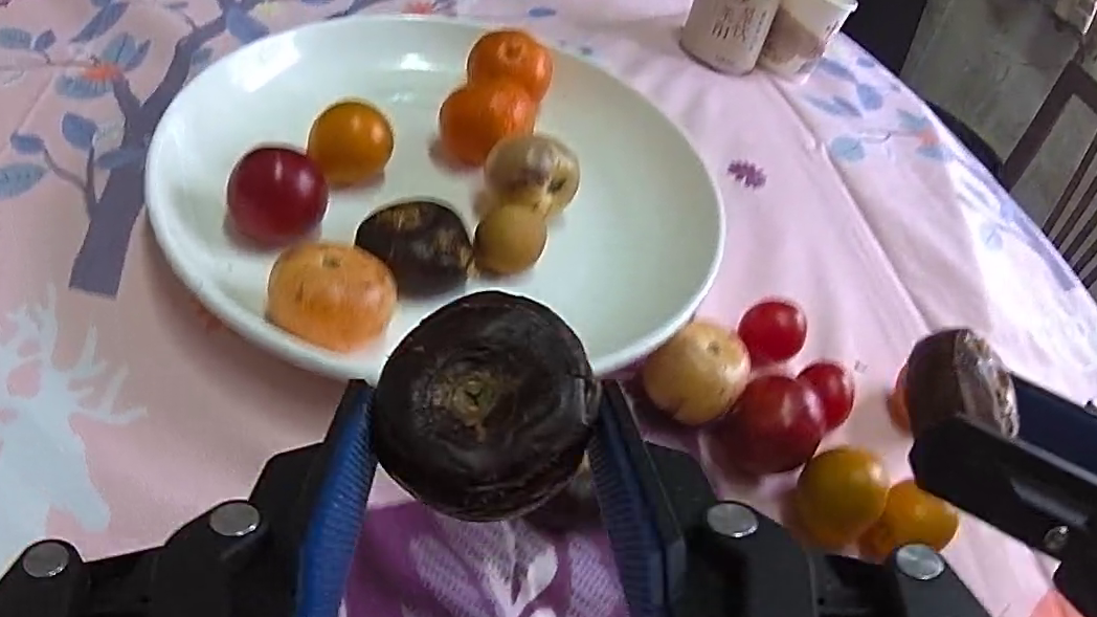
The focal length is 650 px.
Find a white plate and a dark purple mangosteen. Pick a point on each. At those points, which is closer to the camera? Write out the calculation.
White plate: at (636, 240), depth ≈ 29.0 cm
Dark purple mangosteen: at (484, 424), depth ≈ 10.7 cm
Comparison: 10.7 < 29.0
Answer: dark purple mangosteen
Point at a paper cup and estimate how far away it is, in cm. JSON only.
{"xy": [809, 32], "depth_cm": 44.7}
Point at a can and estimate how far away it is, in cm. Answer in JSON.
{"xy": [731, 21], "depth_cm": 44.3}
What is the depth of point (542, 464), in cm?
10.4
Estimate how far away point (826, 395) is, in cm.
22.6
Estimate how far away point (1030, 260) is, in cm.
35.2
